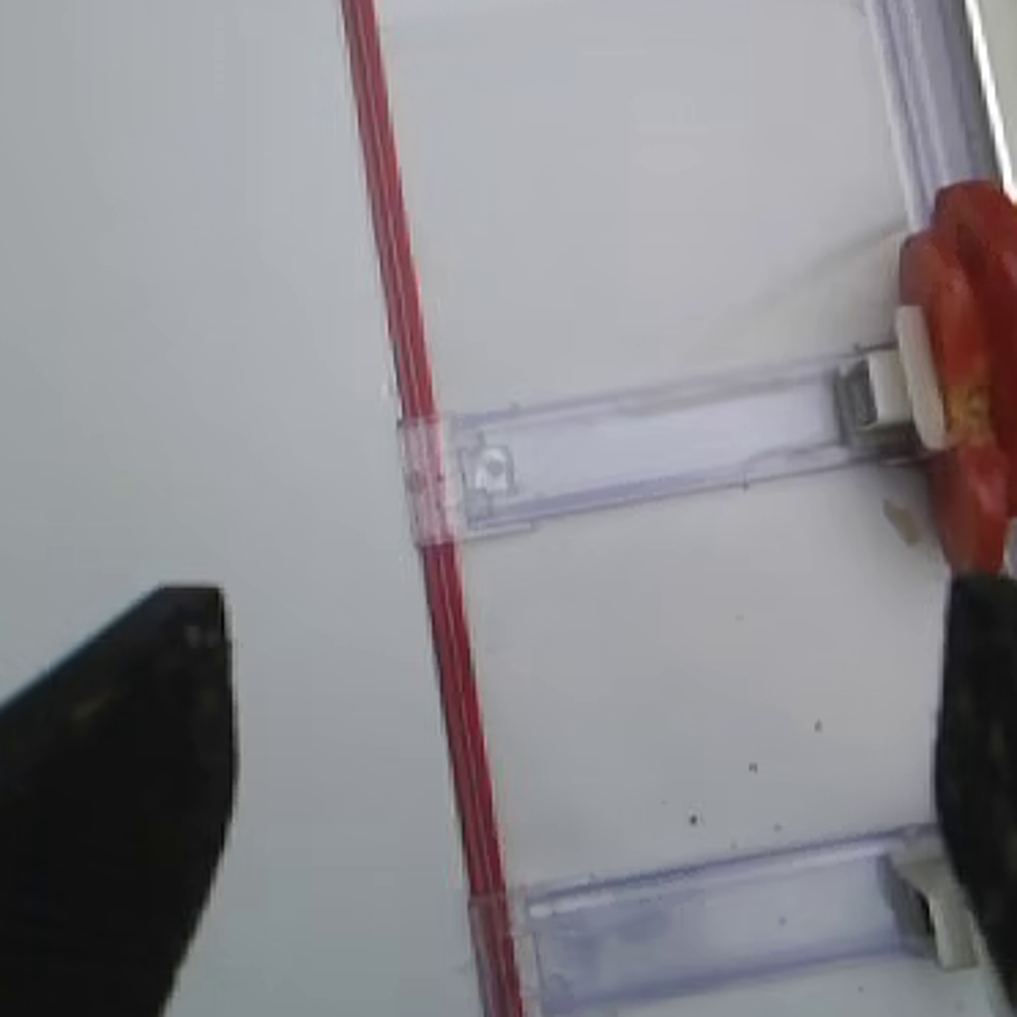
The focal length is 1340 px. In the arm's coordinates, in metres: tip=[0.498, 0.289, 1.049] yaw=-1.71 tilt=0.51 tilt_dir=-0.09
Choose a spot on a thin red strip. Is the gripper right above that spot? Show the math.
Thin red strip: at (474, 796)
Going straight down, the gripper lands at: (598, 584)
Error right in the image ≈ -0.037 m
Error up in the image ≈ -0.062 m
Image right, in the arm's axes = (cos(yaw), sin(yaw)) = (cos(-1.71), sin(-1.71)) = (-0.139, -0.990)
Image up, in the arm's axes = (-sin(yaw), cos(yaw)) = (0.990, -0.139)
Move = error right * image right + error up * image up = -0.037 * (-0.139, -0.990) + (-0.062) * (0.990, -0.139) = (-0.056, 0.045) m
Target = tip + move = (0.498, 0.289) + (-0.056, 0.045) = (0.442, 0.334) m
Length of the move = sqrt((-0.056)^2 + 0.045^2) = 0.072 m
Lined up (within 0.02 m)? 0.072 >= 0.02, so no
